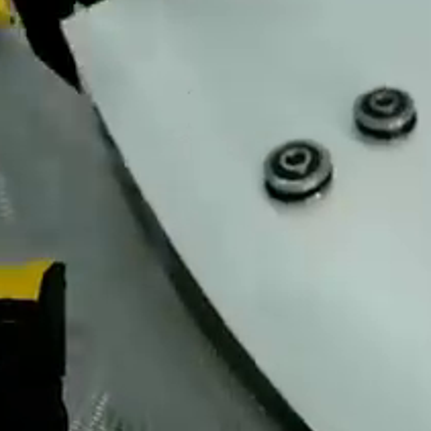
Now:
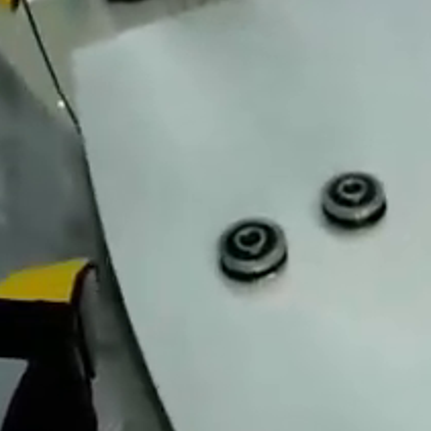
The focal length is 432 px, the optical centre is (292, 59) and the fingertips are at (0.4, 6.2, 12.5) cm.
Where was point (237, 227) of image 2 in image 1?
[281, 149]
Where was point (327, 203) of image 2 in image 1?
[361, 117]
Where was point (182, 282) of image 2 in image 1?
[229, 208]
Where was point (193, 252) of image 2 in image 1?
[236, 177]
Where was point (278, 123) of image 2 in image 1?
[294, 56]
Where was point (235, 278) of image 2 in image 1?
[283, 199]
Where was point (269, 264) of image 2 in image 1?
[317, 181]
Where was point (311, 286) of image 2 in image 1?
[355, 201]
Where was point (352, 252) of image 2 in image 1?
[390, 163]
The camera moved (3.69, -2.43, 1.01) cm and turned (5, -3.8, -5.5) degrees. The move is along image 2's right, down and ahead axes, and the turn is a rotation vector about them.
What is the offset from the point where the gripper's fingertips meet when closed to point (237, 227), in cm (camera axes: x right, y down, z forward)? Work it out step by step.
Same point in image 1: (281, 149)
Lens distortion: large, but it has little effect on this depth
Corrected for the turn = (281, 149) rotated by (-5, 3.8, 5.5) degrees = (299, 189)
Disparity in x = 299 - 237 = 62 px
Pixels from centre = 299 - 292 = 7 px
Depth = (focal length * move right - pixels from centre * move ahead) / disparity = (432 * 3.69 - 7 * 1.01) / 62 = (1594.08 - 7.07) / 62 = 1587.01 / 62 = 25.6 cm
Right of the camera ≈ -3.4 cm
Down from the camera ≈ 10.6 cm
Offset = (right, down, depth) - fingertips = (-3.4, 10.6, 25.6) - (0.4, 6.2, 12.5) = (-3.8, 4.4, 13.1) cm
Between the fingers? no
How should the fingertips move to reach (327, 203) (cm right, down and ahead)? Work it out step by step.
Same point in image 1: (361, 117)
Lens distortion: small
Corrected for the turn = (361, 117) rotated by (-5, 3.8, 5.5) degrees = (384, 165)
Disparity in x = 384 - 327 = 57 px
Pixels from centre = 384 - 292 = 92 px
Depth = (focal length * move right - pixels from centre * move ahead) / disparity = (432 * 3.69 - 92 * 1.01) / 57 = (1594.08 - 92.92) / 57 = 1501.16 / 57 = 26.3 cm
Right of the camera ≈ 2.2 cm
Down from the camera ≈ 9.1 cm
Offset = (right, down, depth) - fingertips = (2.2, 9.1, 26.3) - (0.4, 6.2, 12.5) = (1.8, 2.9, 13.8) cm
Between the fingers? no
